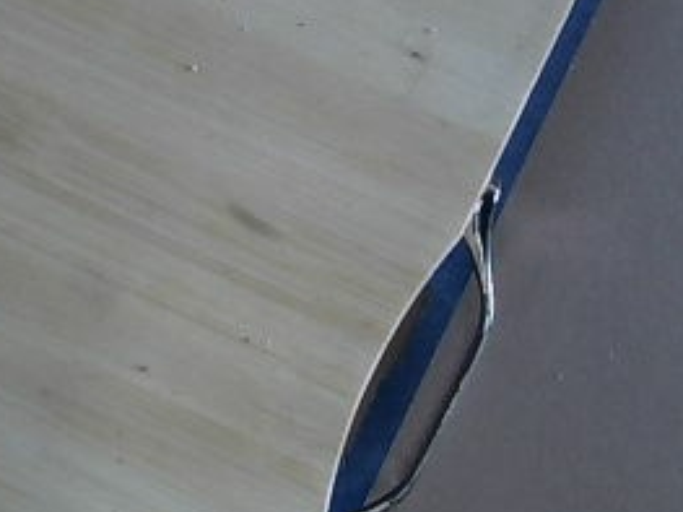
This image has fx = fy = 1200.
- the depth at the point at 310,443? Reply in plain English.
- Somewhere near 31.6 cm.
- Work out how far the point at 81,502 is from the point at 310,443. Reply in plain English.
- Close to 6.1 cm.
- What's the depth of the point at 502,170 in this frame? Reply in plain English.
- Estimated at 32.1 cm.
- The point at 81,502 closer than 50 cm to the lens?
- yes
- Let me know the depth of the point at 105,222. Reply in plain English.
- Roughly 30.4 cm from the viewpoint.
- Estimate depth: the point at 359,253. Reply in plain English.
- Looks like 31.0 cm.
